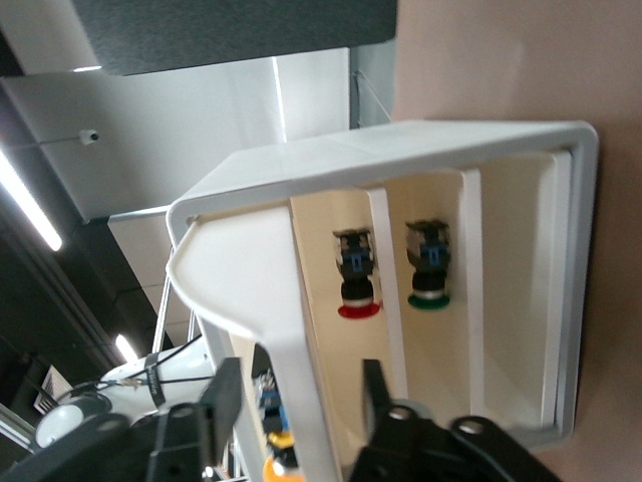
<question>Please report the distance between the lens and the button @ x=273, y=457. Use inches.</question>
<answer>Depth: 8.8 in.</answer>
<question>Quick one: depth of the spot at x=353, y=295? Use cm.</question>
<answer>About 34.4 cm from the camera.</answer>
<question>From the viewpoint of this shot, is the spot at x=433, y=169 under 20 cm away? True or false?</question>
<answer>False</answer>
